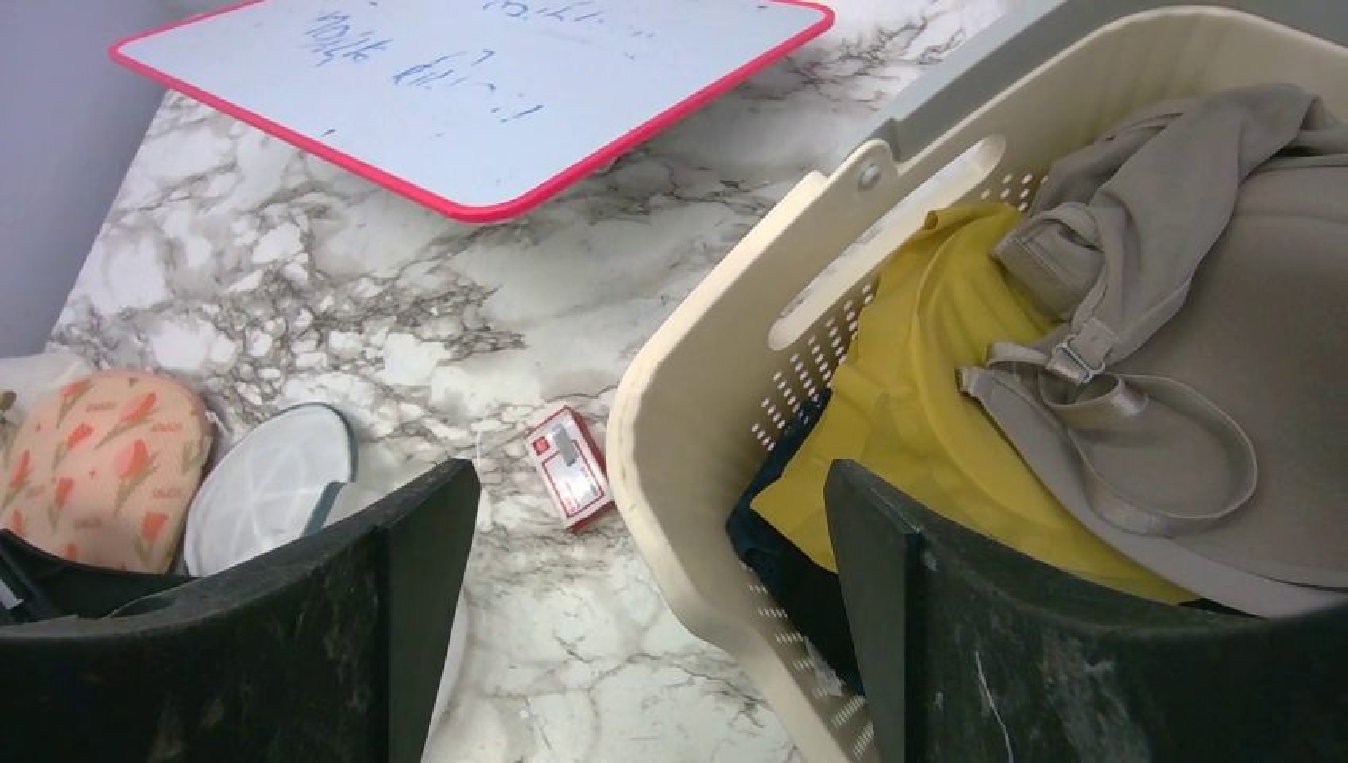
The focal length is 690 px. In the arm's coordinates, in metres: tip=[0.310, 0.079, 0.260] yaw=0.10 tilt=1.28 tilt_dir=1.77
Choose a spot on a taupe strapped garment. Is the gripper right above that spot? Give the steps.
Taupe strapped garment: pixel (1224, 366)
Going straight down, the gripper lands at: (771, 553)
Offset right in the picture ≈ 0.152 m
Offset up in the picture ≈ 0.044 m
Picture right, in the arm's axes = (cos(yaw), sin(yaw)) = (cos(0.10), sin(0.10)) = (0.995, 0.100)
Picture up, in the arm's axes = (-sin(yaw), cos(yaw)) = (-0.100, 0.995)
Move = offset right × picture right + offset up × picture up = 0.152 × (0.995, 0.100) + 0.044 × (-0.100, 0.995) = (0.147, 0.059) m
Target = tip + move = (0.310, 0.079) + (0.147, 0.059) = (0.457, 0.138) m
Length of the move = √(0.147² + 0.059²) = 0.158 m
Lined up (within 0.02 m)? 0.158 ≥ 0.02, so no
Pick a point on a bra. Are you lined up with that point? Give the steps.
Bra: pixel (1164, 239)
Going straight down, the gripper lands at: (771, 553)
Offset right in the picture ≈ 0.140 m
Offset up in the picture ≈ 0.082 m
Picture right, in the arm's axes = (cos(yaw), sin(yaw)) = (cos(0.10), sin(0.10)) = (0.995, 0.100)
Picture up, in the arm's axes = (-sin(yaw), cos(yaw)) = (-0.100, 0.995)
Move = offset right × picture right + offset up × picture up = 0.140 × (0.995, 0.100) + 0.082 × (-0.100, 0.995) = (0.131, 0.096) m
Target = tip + move = (0.310, 0.079) + (0.131, 0.096) = (0.441, 0.175) m
Length of the move = √(0.131² + 0.096²) = 0.162 m
Lined up (within 0.02 m)? 0.162 ≥ 0.02, so no
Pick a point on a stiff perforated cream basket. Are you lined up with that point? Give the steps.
Stiff perforated cream basket: pixel (700, 366)
Going straight down, the gripper lands at: (771, 553)
Offset right in the picture ≈ -0.009 m
Offset up in the picture ≈ 0.056 m
Picture right, in the arm's axes = (cos(yaw), sin(yaw)) = (cos(0.10), sin(0.10)) = (0.995, 0.100)
Picture up, in the arm's axes = (-sin(yaw), cos(yaw)) = (-0.100, 0.995)
Move = offset right × picture right + offset up × picture up = -0.009 × (0.995, 0.100) + 0.056 × (-0.100, 0.995) = (-0.015, 0.055) m
Target = tip + move = (0.310, 0.079) + (-0.015, 0.055) = (0.295, 0.134) m
Length of the move = √((-0.015)² + 0.055²) = 0.057 m
Lined up (within 0.02 m)? 0.057 ≥ 0.02, so no
